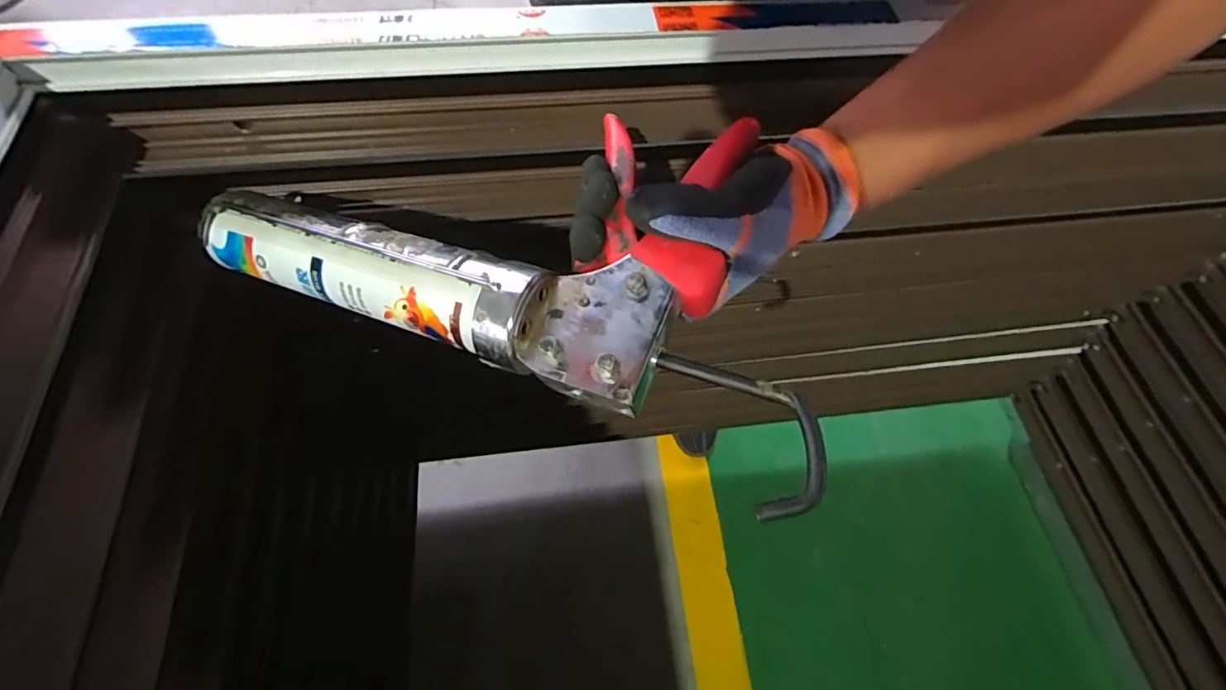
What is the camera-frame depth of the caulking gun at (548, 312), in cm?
29.3
